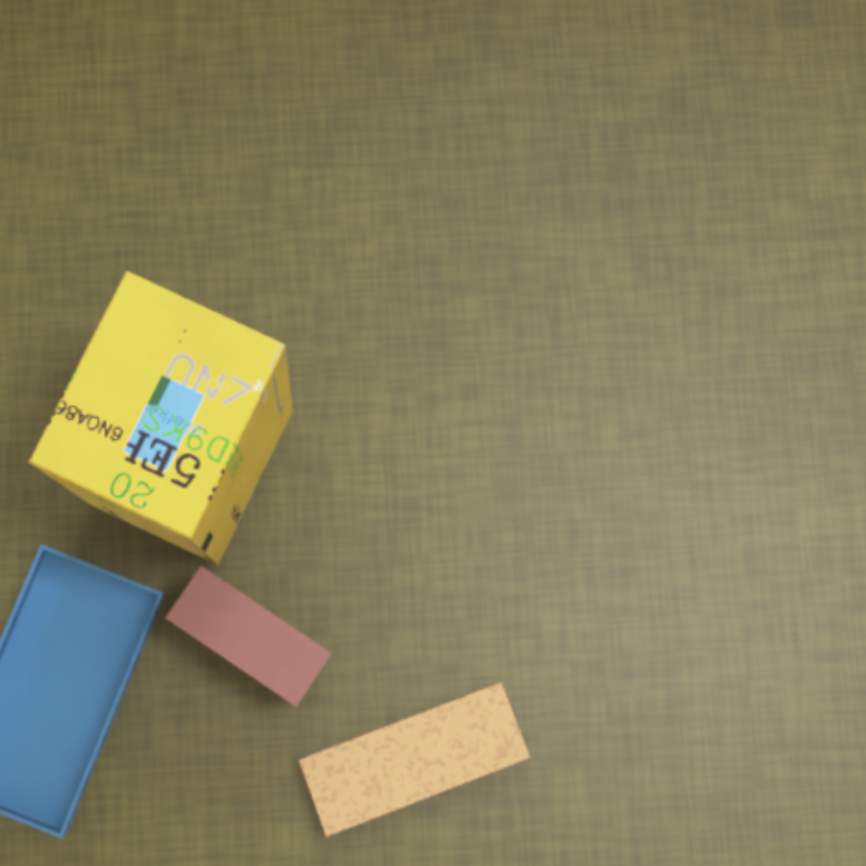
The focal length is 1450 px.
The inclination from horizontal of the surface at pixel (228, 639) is 0 degrees.
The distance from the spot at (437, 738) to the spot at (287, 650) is 8 cm.
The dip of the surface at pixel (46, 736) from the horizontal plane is 0 degrees.
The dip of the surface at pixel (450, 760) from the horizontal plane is 0 degrees.
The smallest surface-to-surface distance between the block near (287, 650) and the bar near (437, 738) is 2 cm.
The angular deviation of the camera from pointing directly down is 10 degrees.
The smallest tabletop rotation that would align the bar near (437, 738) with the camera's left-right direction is 21 degrees.
